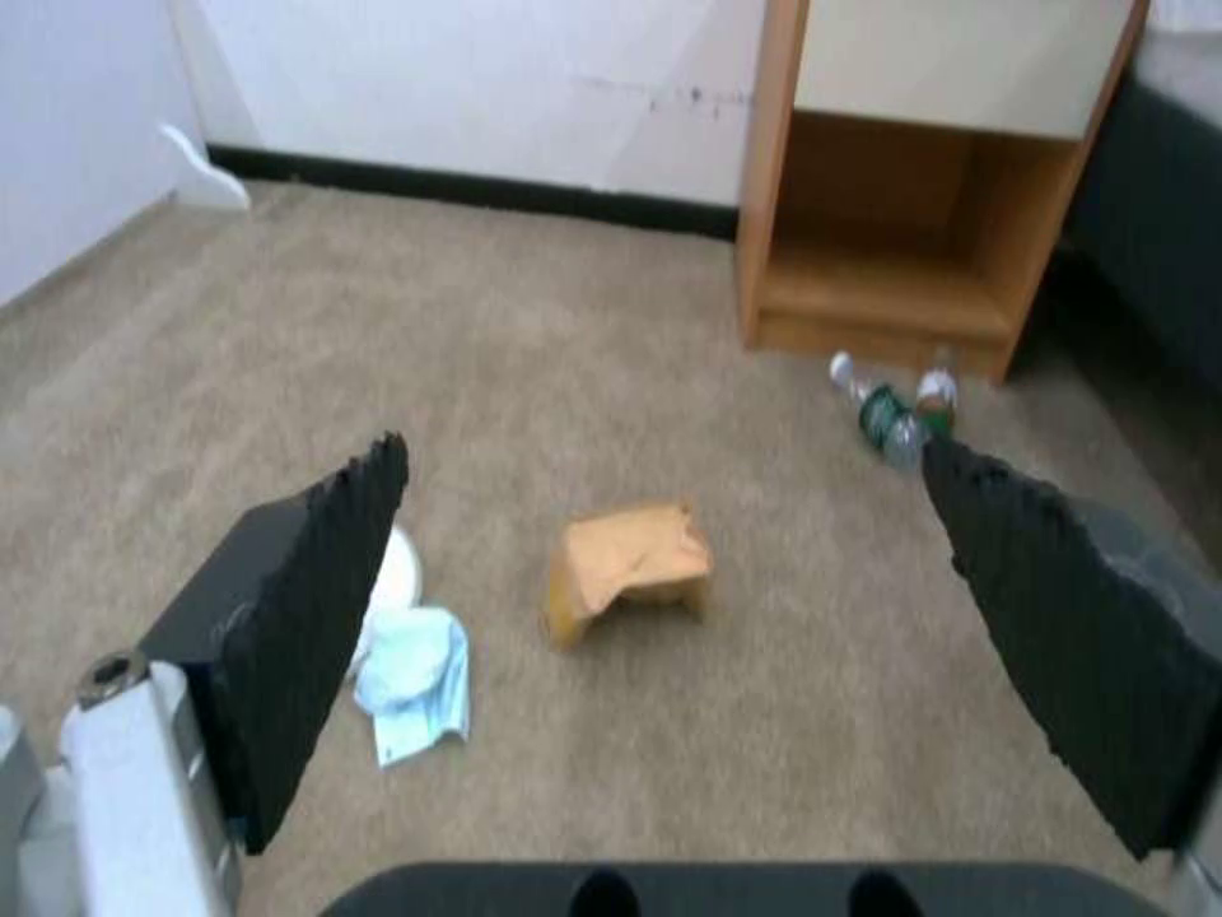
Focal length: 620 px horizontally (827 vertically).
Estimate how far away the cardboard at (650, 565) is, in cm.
59.7
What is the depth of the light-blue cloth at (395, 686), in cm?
55.4
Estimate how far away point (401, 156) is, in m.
1.235
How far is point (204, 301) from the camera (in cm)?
97.1
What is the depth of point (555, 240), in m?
1.181
